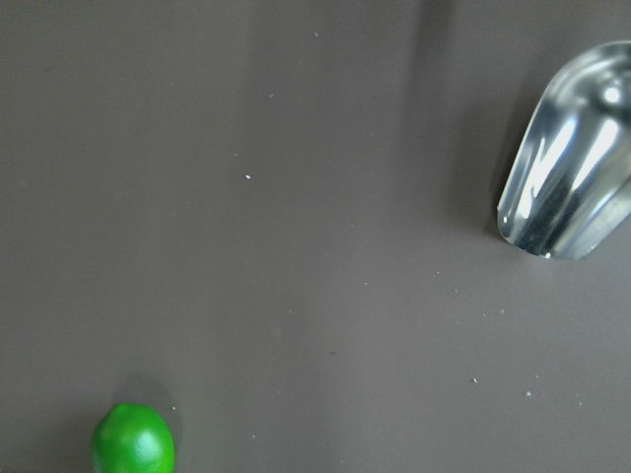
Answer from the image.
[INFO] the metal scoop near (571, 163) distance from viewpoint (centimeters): 31.1
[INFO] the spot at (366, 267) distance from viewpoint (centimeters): 34.2
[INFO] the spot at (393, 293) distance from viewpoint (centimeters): 34.1
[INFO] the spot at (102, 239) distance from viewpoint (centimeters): 35.4
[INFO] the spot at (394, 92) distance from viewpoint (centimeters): 34.1
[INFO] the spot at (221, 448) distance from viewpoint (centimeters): 34.9
